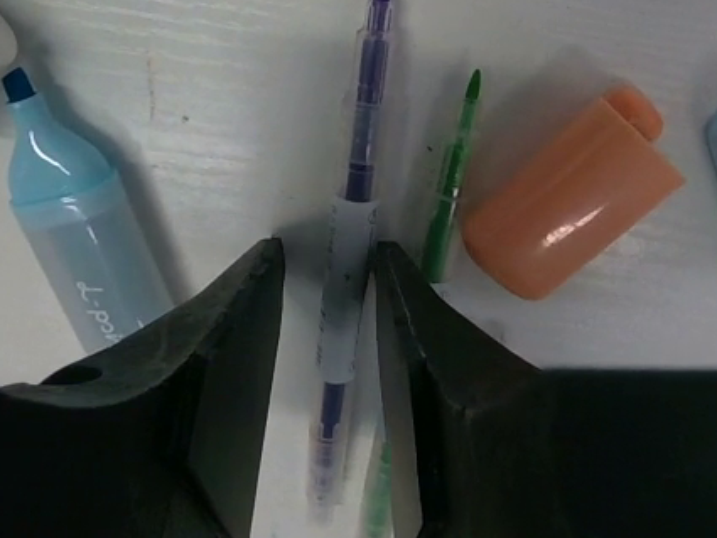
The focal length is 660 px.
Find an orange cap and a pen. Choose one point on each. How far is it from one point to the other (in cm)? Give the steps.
Orange cap: at (598, 177), depth ≈ 12.1 cm
Pen: at (355, 211), depth ≈ 13.9 cm
Gap across the image ≈ 4.5 cm
Depth gap = 13.9 - 12.1 = 1.8 cm
Straight-line distance = √(gap across the image² + depth gap²) = √(4.5² + 1.8²) = 4.8 cm
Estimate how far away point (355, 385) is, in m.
0.16
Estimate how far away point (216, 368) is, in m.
0.08
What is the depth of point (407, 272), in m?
0.12
